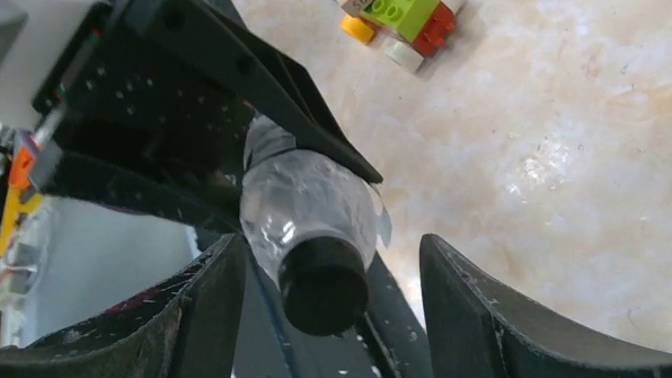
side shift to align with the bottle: 10 millimetres to the left
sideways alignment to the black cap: 3 millimetres to the left
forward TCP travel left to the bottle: 24 millimetres
